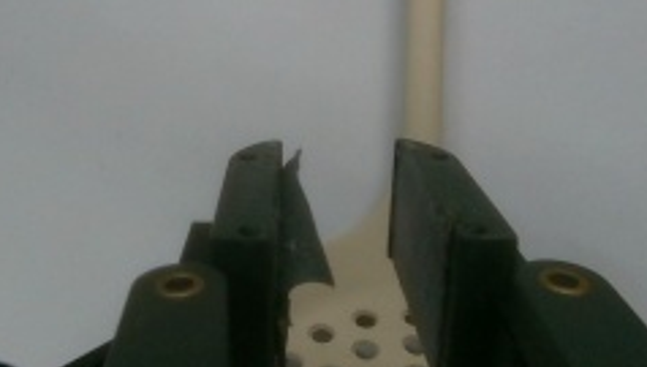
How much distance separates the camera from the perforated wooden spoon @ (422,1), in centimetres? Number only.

22.4

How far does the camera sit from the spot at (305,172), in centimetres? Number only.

19.6

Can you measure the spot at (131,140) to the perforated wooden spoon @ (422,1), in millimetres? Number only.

120

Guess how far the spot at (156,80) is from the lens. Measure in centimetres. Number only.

21.7

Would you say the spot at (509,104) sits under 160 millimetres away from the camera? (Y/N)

N

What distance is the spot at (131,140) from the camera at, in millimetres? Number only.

203

